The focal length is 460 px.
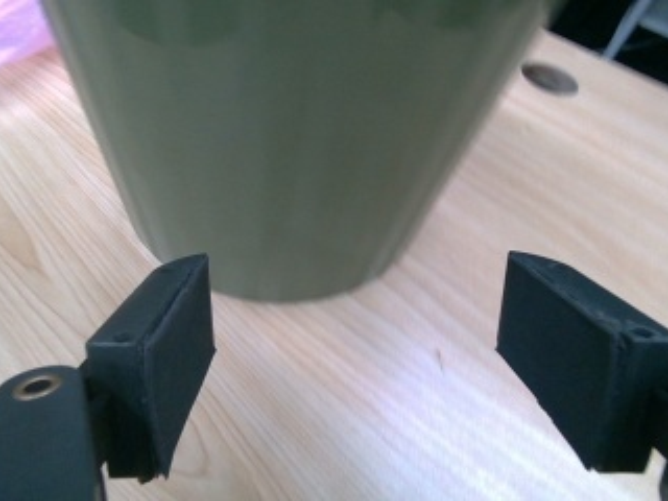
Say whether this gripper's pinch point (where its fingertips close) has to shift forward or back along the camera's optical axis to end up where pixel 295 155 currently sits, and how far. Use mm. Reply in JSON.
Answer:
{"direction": "forward", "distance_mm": 26}

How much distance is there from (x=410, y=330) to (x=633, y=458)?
0.461 feet

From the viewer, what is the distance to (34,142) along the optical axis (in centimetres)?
24.6

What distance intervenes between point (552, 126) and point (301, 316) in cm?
25.4

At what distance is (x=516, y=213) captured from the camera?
275 millimetres

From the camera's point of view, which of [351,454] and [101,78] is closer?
[101,78]

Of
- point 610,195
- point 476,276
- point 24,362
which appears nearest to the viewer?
point 24,362

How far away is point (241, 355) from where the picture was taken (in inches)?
7.48

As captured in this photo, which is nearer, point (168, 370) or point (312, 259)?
point (168, 370)

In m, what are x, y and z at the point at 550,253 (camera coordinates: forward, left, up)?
(0.258, -0.121, -0.002)

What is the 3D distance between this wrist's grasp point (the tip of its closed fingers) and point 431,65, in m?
0.06

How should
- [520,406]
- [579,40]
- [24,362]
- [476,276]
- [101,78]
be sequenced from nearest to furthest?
[101,78] < [24,362] < [520,406] < [476,276] < [579,40]

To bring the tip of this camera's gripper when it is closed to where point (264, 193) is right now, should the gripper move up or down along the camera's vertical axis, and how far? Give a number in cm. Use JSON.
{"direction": "up", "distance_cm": 2.6}

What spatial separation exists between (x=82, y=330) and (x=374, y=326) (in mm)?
126

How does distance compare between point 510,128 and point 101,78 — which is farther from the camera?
point 510,128

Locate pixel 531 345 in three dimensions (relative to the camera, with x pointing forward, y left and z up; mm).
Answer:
(89, -38, -18)

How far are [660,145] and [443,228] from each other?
0.22 metres

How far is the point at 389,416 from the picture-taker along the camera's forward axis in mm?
185

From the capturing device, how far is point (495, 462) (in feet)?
0.59

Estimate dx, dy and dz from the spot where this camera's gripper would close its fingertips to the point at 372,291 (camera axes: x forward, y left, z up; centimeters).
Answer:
(11.0, -1.4, -1.3)

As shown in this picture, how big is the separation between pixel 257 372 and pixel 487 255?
0.456 ft

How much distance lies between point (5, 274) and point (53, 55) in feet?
0.59

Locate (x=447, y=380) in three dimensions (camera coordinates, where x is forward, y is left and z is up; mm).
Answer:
(199, -49, -57)

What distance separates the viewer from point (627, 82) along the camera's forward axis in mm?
408

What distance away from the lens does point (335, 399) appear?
0.18 meters

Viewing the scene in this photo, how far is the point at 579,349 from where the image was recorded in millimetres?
76

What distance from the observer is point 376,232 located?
0.18 m
